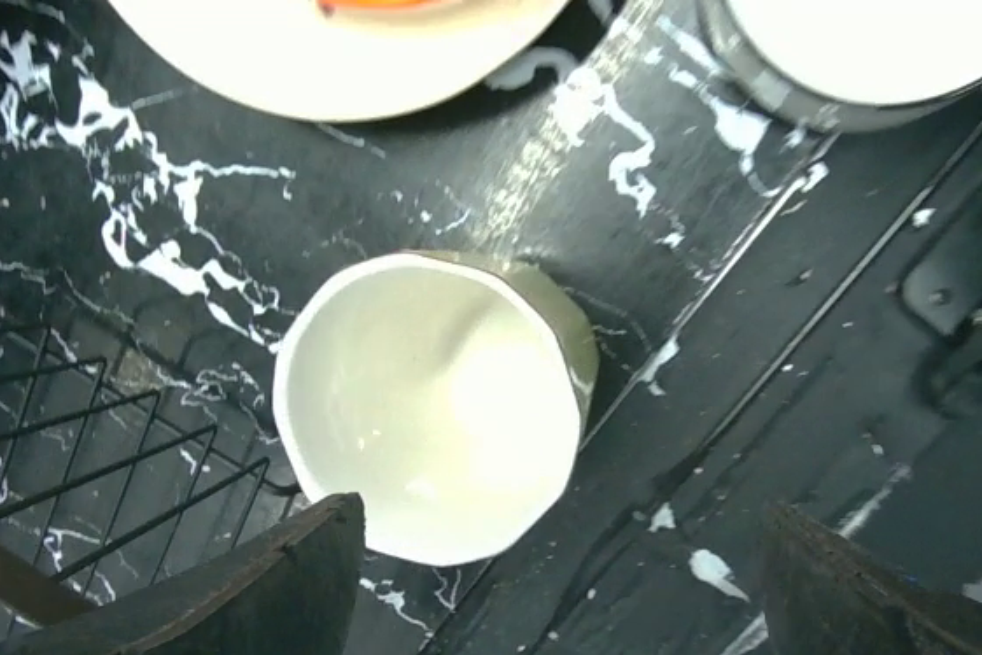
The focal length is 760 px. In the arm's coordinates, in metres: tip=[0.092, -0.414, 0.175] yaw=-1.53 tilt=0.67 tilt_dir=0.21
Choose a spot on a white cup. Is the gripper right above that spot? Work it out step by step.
White cup: pixel (371, 384)
Spot straight below the gripper: (581, 459)
Error right in the image ≈ -0.066 m
Error up in the image ≈ 0.014 m
Image right, in the arm's axes = (cos(yaw), sin(yaw)) = (cos(-1.53), sin(-1.53)) = (0.041, -0.999)
Image up, in the arm's axes = (-sin(yaw), cos(yaw)) = (0.999, 0.041)
Move = error right × image right + error up × image up = -0.066 × (0.041, -0.999) + 0.014 × (0.999, 0.041) = (0.011, 0.067) m
New position = tip + move = (0.092, -0.414) + (0.011, 0.067) = (0.103, -0.347) m
Distance to move = √(0.011² + 0.067²) = 0.068 m
Lined up (within 0.02 m)? 0.068 ≥ 0.02, so no
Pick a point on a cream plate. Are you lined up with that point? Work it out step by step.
Cream plate: pixel (350, 65)
Spot straight below the gripper: (581, 459)
Error right in the image ≈ -0.088 m
Error up in the image ≈ 0.115 m
Image right, in the arm's axes = (cos(yaw), sin(yaw)) = (cos(-1.53), sin(-1.53)) = (0.041, -0.999)
Image up, in the arm's axes = (-sin(yaw), cos(yaw)) = (0.999, 0.041)
Move = error right × image right + error up × image up = -0.088 × (0.041, -0.999) + 0.115 × (0.999, 0.041) = (0.111, 0.093) m
New position = tip + move = (0.092, -0.414) + (0.111, 0.093) = (0.203, -0.321) m
Distance to move = √(0.111² + 0.093²) = 0.145 m
Lined up (within 0.02 m)? 0.145 ≥ 0.02, so no
